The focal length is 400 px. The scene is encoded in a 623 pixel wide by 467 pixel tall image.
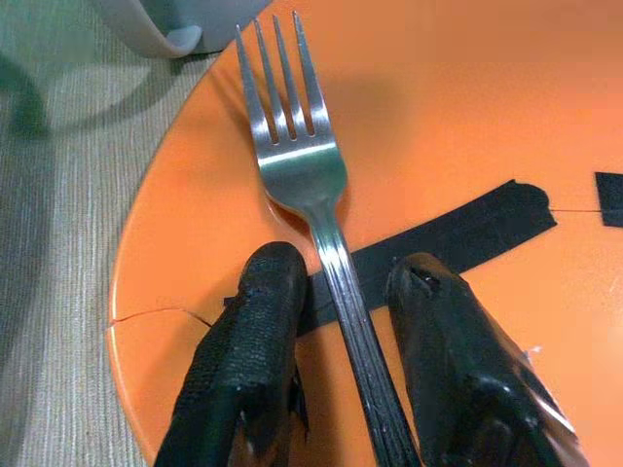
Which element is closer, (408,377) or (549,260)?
(408,377)

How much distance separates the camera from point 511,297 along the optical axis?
0.104m

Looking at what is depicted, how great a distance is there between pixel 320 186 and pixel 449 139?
0.044 meters

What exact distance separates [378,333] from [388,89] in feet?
0.259

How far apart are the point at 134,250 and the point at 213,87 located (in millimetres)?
60

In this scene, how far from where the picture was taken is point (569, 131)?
0.120 meters

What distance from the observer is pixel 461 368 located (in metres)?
0.062

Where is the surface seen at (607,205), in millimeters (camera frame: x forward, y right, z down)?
(111, 82, -8)

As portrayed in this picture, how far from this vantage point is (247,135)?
0.405 feet

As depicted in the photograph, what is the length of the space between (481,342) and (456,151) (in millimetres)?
73

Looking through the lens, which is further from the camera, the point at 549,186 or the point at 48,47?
the point at 48,47

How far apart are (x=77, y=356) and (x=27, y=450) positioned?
25mm

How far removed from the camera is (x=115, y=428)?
102 millimetres

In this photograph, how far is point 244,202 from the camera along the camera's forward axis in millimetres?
115

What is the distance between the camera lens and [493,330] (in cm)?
6.7

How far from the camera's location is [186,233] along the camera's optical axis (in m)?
0.112

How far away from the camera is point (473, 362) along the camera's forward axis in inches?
2.41

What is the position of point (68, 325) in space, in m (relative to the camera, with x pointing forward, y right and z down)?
(0.115, -0.072, 0.027)

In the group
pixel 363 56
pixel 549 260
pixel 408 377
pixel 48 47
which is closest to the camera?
pixel 408 377

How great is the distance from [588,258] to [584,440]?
0.045 meters

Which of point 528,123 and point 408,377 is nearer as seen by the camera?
point 408,377

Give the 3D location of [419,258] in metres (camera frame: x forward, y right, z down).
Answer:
(0.101, 0.027, 0.006)

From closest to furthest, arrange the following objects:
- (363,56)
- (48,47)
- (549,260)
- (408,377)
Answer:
(408,377) → (549,260) → (363,56) → (48,47)
